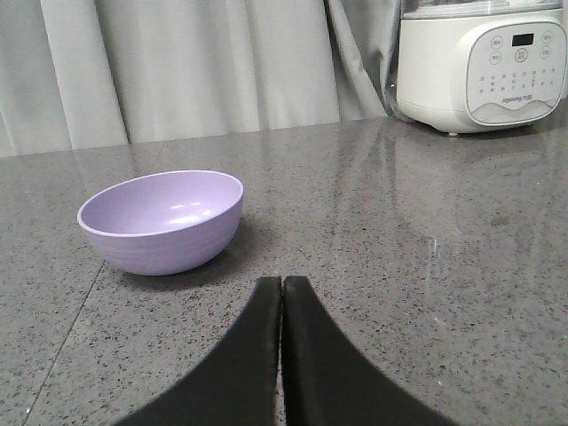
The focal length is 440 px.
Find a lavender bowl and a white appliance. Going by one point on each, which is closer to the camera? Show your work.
Lavender bowl: at (166, 241), depth ~ 31.5 cm
White appliance: at (482, 62), depth ~ 58.3 cm
Comparison: 31.5 < 58.3
Closer to the camera: lavender bowl
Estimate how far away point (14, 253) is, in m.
0.428
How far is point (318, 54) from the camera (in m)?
0.763
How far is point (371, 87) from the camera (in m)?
0.800
